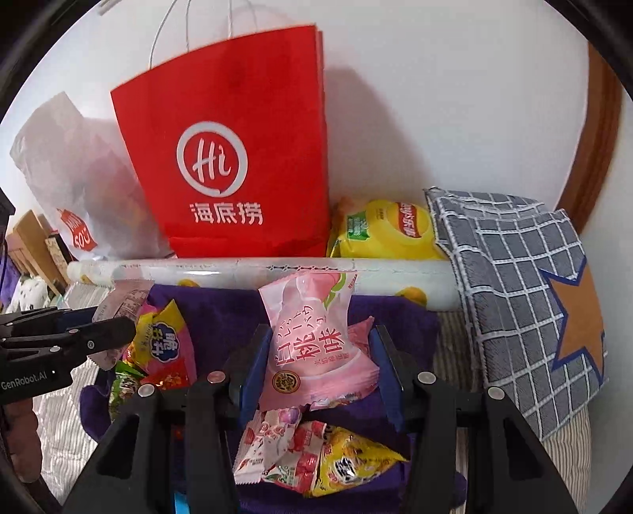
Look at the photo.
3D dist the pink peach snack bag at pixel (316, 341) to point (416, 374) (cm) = 4
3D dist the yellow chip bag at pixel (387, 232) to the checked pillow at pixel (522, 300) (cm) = 19
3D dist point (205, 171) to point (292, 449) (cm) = 26
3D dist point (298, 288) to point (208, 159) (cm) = 18
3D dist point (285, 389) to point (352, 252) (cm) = 20
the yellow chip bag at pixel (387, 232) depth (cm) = 29
